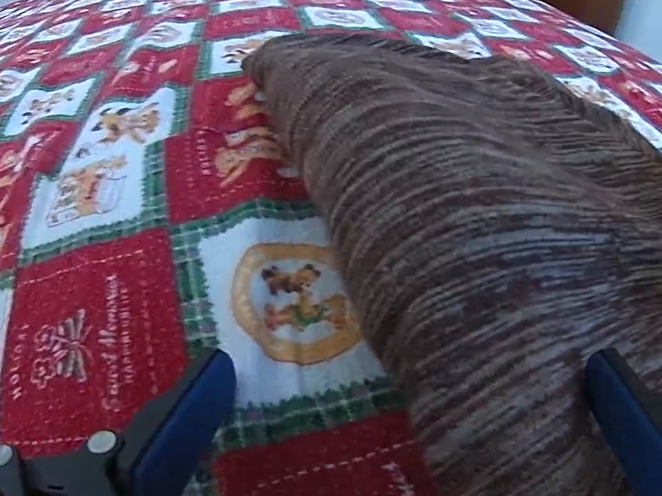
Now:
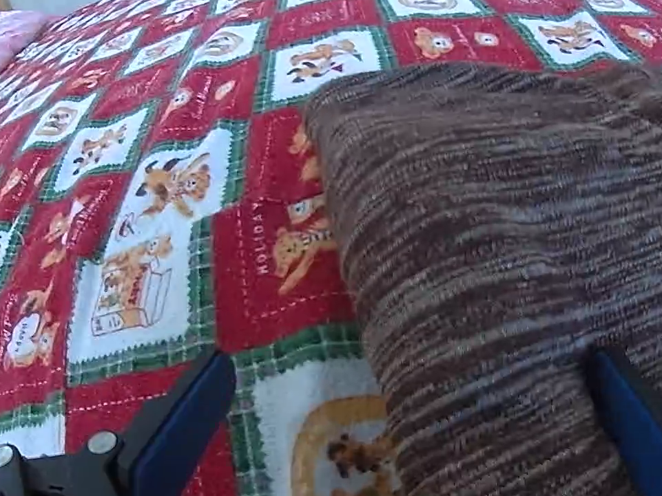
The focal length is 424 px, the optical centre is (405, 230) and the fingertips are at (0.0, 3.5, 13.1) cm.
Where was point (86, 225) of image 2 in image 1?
[44, 151]
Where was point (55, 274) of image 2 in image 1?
[10, 189]
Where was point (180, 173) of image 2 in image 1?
[131, 116]
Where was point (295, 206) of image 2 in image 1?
[232, 134]
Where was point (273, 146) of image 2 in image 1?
[212, 99]
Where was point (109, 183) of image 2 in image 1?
[62, 126]
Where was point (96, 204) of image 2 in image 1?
[52, 138]
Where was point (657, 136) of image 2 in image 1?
[517, 90]
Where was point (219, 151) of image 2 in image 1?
[166, 102]
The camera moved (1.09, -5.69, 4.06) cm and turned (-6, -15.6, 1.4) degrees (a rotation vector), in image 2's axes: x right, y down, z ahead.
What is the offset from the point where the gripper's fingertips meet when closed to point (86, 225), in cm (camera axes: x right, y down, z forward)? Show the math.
Match in image 1: (44, 151)
Lens distortion: too large to triangulate
Estimated depth ≈ 17.4 cm
Right of the camera ≈ -16.6 cm
Down from the camera ≈ -0.3 cm
Offset = (right, down, depth) - fingertips = (-16.6, -0.3, 17.4) - (0.0, 3.5, 13.1) = (-16.6, -3.8, 4.3) cm
Between the fingers? no
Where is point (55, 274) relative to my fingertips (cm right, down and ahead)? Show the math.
Match in image 1: (10, 189)
Lens distortion: too large to triangulate
Estimated depth ≈ 15.4 cm
Right of the camera ≈ -17.2 cm
Down from the camera ≈ 2.1 cm
Offset = (right, down, depth) - fingertips = (-17.2, 2.1, 15.4) - (0.0, 3.5, 13.1) = (-17.2, -1.4, 2.3) cm
Between the fingers? no
